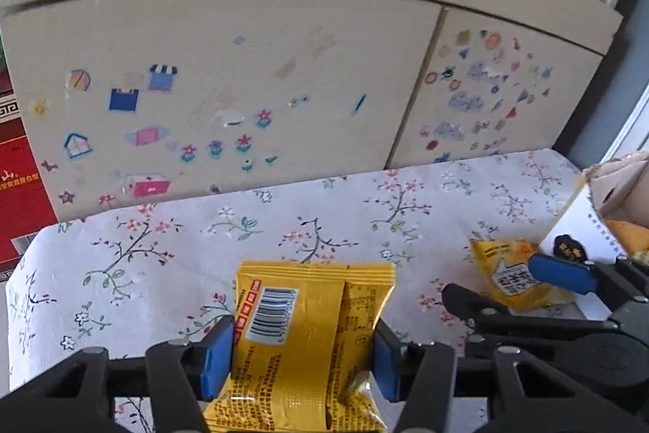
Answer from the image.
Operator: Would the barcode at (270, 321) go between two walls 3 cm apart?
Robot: yes
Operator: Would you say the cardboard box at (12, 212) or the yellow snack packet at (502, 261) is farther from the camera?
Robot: cardboard box
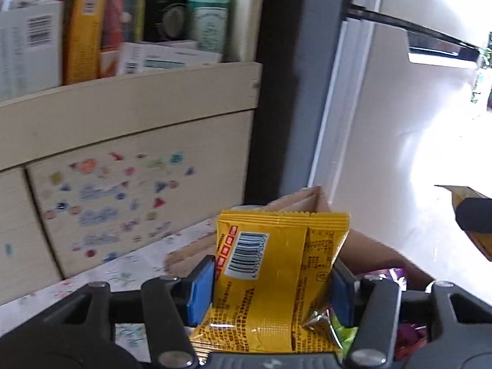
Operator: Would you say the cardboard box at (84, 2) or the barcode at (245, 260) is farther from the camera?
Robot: cardboard box
